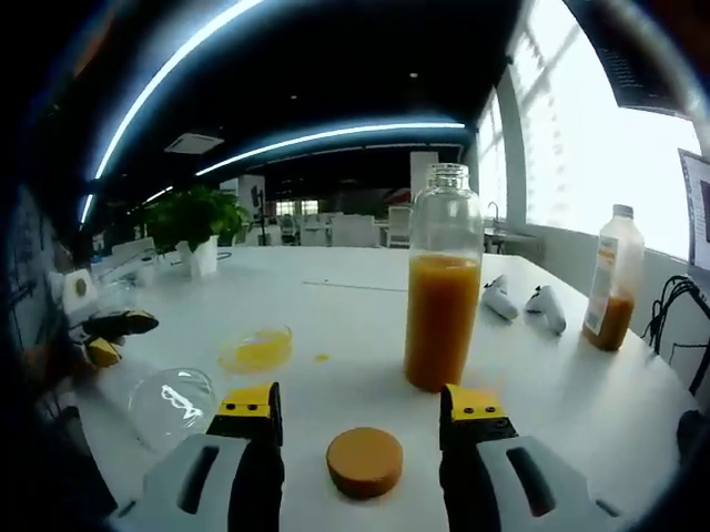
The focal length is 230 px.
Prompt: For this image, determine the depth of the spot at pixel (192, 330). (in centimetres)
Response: 30.2cm.

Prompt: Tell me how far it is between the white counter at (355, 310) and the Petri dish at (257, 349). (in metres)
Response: 0.182m.

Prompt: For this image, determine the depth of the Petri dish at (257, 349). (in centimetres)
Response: 27.1cm.

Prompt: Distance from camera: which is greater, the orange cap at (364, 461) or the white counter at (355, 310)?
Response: The white counter.

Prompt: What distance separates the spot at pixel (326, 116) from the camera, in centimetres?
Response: 321.2cm.

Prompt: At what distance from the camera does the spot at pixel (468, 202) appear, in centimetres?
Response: 16.6cm.

